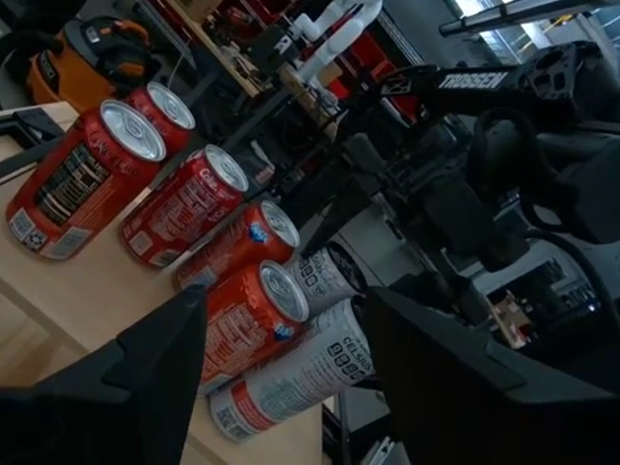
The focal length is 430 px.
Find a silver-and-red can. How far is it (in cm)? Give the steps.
Location: (151, 99)
Opposite edges: (144, 87), (187, 144)
Span in pixels = sqrt((187 - 144)^2 + (144 - 87)^2) = 71 px
True span ≈ 5.9 cm
Depth = focal length * true span / span in pixels = 430 * 5.9 / 71 = 35.7 cm
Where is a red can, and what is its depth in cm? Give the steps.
Location: (256, 305)
Opposite edges: (217, 288), (263, 360)
Span in pixels = sqrt((263 - 217)^2 + (360 - 288)^2) = 85 px
True span ≈ 6.3 cm
Depth = focal length * true span / span in pixels = 430 * 6.3 / 85 = 31.9 cm
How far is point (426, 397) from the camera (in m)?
0.077
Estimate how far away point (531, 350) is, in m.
0.582
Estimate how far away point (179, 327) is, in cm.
7.9
